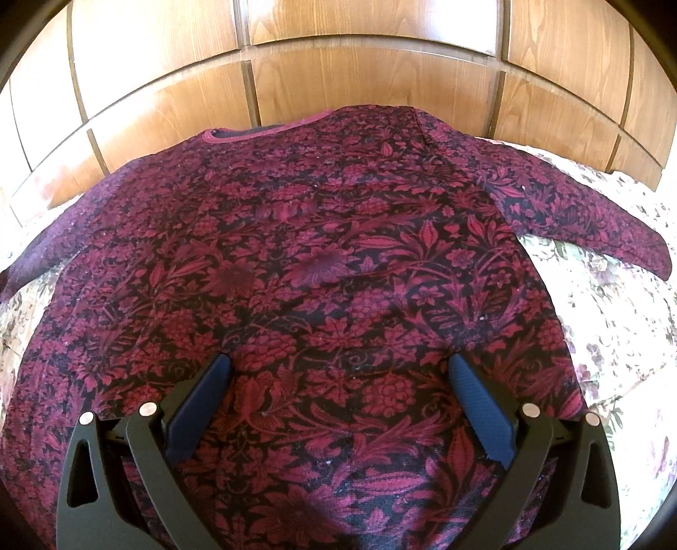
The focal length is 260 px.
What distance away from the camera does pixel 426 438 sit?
79mm

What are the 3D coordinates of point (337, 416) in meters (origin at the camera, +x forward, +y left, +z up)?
(0.087, 0.000, -0.050)

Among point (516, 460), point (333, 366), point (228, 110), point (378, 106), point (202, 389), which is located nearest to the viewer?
point (516, 460)

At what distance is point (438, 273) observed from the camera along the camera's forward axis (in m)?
0.121

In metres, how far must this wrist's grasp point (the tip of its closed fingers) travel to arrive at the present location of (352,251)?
0.052

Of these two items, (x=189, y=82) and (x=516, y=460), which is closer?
(x=516, y=460)

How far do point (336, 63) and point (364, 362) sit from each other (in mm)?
383

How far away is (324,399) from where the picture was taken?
0.092 metres

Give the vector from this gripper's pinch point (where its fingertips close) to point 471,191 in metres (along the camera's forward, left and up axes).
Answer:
(0.026, -0.092, 0.098)

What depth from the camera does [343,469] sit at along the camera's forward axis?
0.243ft

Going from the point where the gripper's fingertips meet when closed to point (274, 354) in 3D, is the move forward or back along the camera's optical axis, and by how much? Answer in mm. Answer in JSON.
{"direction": "back", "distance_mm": 23}

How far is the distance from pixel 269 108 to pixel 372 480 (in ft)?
1.441

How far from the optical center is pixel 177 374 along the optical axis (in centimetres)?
9.7

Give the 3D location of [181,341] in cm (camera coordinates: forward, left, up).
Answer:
(10.8, 7.7, -2.9)

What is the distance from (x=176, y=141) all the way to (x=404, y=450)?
525 millimetres

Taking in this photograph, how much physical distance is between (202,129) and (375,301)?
43.0 centimetres

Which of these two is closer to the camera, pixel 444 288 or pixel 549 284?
pixel 444 288

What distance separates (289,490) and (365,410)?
0.142 feet

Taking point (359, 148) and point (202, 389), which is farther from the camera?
point (359, 148)

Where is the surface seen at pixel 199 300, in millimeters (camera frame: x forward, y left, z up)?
(123, 73, -10)

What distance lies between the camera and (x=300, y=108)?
0.330 metres

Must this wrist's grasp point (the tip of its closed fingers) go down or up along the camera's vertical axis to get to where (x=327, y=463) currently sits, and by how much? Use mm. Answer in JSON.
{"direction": "down", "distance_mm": 28}

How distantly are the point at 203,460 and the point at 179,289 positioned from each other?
0.302ft

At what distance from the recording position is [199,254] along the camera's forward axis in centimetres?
14.2

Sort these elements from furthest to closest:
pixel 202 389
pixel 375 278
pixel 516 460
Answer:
pixel 375 278, pixel 202 389, pixel 516 460

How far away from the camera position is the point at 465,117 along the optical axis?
0.322 metres

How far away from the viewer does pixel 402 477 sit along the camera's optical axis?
70 millimetres
